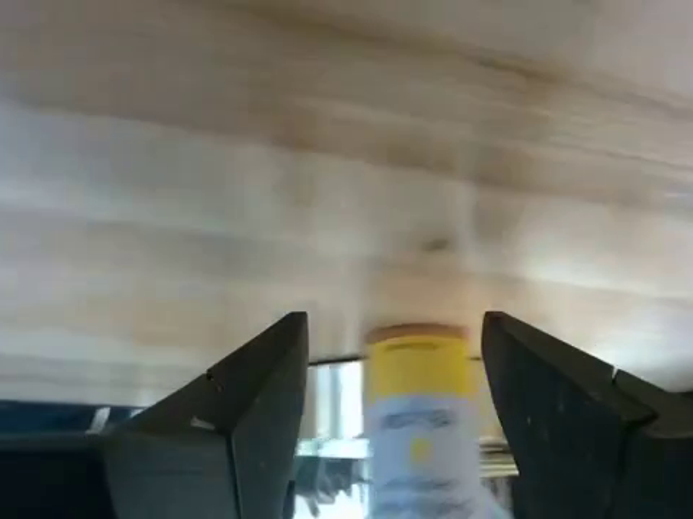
From the viewpoint of this photo, the spot at pixel [394, 388] is 142 millimeters away.
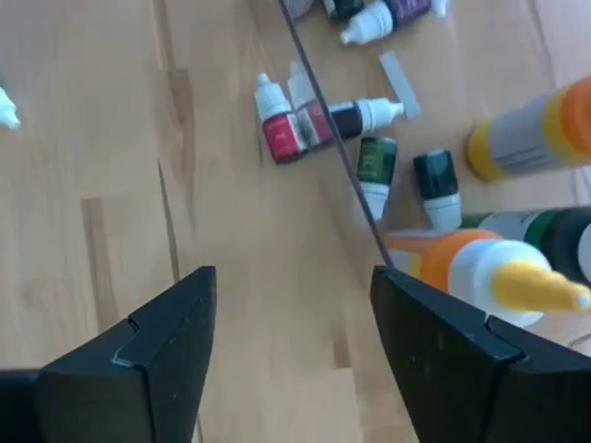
From the viewpoint of this photo, the spot at pixel [177, 164] is 214 millimeters away.
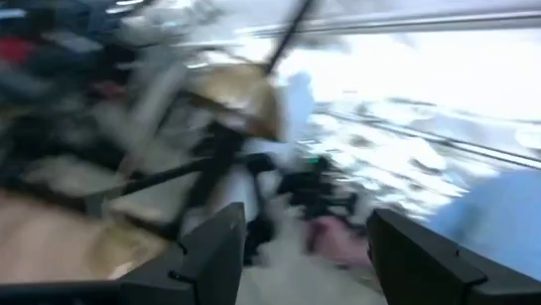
From the viewpoint of this photo, the spot at pixel [450, 300] is 64 millimeters away.
